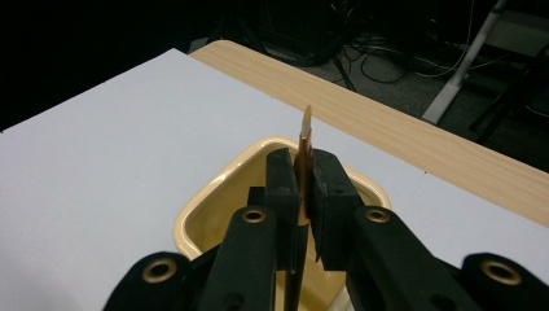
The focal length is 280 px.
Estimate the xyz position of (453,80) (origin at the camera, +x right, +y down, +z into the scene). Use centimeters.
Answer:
(88.8, -36.9, 137.3)

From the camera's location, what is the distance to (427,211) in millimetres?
252

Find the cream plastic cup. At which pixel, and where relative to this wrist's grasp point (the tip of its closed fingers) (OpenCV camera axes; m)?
(214, 195), offset (-0.038, 0.011, 0.027)

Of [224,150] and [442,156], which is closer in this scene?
[224,150]

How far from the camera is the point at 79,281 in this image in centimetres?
21.3

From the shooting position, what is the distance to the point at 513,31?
45.08 inches

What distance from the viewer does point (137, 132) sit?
0.319 m

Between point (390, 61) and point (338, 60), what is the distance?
302 millimetres

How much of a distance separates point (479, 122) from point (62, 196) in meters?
1.379

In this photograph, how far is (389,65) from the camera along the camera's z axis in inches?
61.68

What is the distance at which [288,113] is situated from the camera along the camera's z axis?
0.344 meters

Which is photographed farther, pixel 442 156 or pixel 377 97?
pixel 377 97

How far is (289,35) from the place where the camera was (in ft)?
4.844

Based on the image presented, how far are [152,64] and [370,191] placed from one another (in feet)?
1.270

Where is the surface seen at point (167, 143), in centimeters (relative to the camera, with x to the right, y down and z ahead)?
(-11.6, -1.4, 31.0)

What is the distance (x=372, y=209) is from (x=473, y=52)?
152.3 centimetres

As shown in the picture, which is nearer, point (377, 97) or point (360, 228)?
point (360, 228)

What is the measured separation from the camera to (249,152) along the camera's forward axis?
0.502 feet
